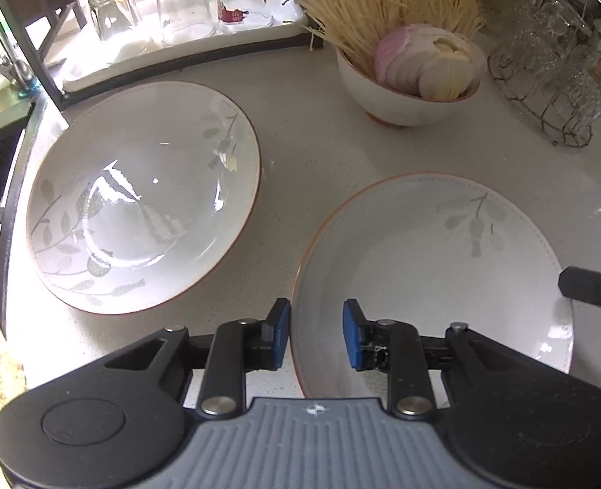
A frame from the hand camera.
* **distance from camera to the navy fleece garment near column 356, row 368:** not visible
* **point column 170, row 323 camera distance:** 8in
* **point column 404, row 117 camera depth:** 9in
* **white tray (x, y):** column 166, row 53
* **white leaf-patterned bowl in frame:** yes
